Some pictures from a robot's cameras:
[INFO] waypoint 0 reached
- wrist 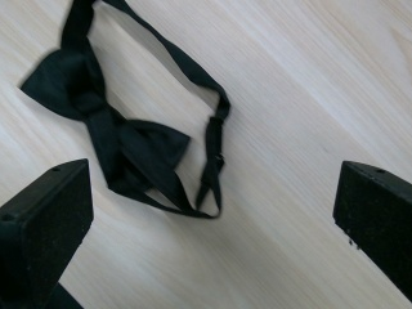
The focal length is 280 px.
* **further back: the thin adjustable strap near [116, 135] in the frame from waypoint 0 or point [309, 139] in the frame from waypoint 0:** Point [309, 139] in the frame from waypoint 0
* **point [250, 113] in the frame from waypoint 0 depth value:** 17.9 cm
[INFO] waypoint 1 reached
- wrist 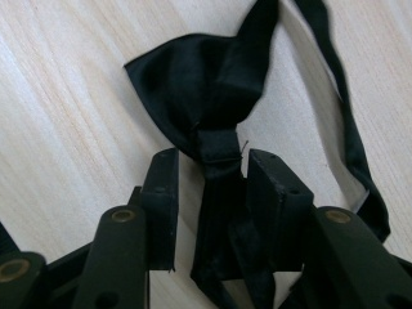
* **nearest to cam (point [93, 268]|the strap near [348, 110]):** Point [93, 268]
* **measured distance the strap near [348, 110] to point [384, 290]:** 9.6 cm
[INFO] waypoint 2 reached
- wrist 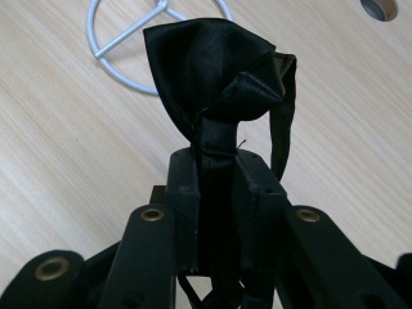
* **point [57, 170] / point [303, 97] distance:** 23.2 cm
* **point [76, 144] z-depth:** 21.7 cm
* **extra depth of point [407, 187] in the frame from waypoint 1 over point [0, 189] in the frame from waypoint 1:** 2.4 cm
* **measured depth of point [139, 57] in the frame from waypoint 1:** 10.9 cm
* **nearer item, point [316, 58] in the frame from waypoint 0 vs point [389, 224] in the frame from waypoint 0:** Point [389, 224] in the frame from waypoint 0
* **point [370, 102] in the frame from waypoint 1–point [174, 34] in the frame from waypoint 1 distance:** 9.2 cm
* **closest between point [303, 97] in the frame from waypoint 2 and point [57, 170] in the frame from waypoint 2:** Point [57, 170] in the frame from waypoint 2
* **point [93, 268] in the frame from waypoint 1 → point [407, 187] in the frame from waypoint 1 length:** 14.3 cm
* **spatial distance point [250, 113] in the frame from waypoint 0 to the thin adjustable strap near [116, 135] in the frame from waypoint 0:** 8.3 cm
